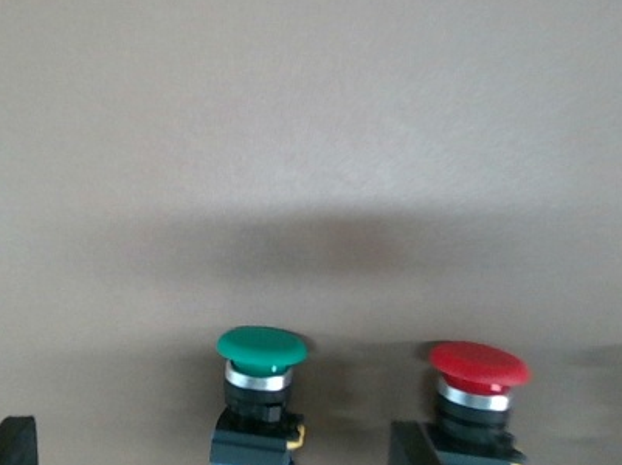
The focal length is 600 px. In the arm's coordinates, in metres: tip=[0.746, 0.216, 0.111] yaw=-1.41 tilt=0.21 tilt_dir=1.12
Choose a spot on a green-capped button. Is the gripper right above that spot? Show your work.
Green-capped button: at (261, 420)
Where the gripper would land: (265, 364)
Offset right in the image ≈ -0.003 m
Offset up in the image ≈ -0.027 m
Image right, in the arm's axes = (cos(yaw), sin(yaw)) = (cos(-1.41), sin(-1.41)) = (0.160, -0.987)
Image up, in the arm's axes = (-sin(yaw), cos(yaw)) = (0.987, 0.160)
Move = offset right × image right + offset up × image up = -0.003 × (0.160, -0.987) + (-0.027) × (0.987, 0.160) = (-0.027, -0.001) m
Target = tip + move = (0.746, 0.216) + (-0.027, -0.001) = (0.719, 0.215) m
Distance to move = √((-0.027)² + (-0.001)²) = 0.027 m
Lined up (within 0.02 m)? 0.027 ≥ 0.02, so no
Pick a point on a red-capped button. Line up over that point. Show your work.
Red-capped button: at (476, 405)
Where the gripper would land: (265, 364)
Offset right in the image ≈ 0.084 m
Offset up in the image ≈ -0.016 m
Image right, in the arm's axes = (cos(yaw), sin(yaw)) = (cos(-1.41), sin(-1.41)) = (0.160, -0.987)
Image up, in the arm's axes = (-sin(yaw), cos(yaw)) = (0.987, 0.160)
Move = offset right × image right + offset up × image up = 0.084 × (0.160, -0.987) + (-0.016) × (0.987, 0.160) = (-0.002, -0.085) m
Target = tip + move = (0.746, 0.216) + (-0.002, -0.085) = (0.744, 0.131) m
Distance to move = √((-0.002)² + (-0.085)²) = 0.085 m
Lined up before the move (within 0.02 m)? 0.085 ≥ 0.02, so no
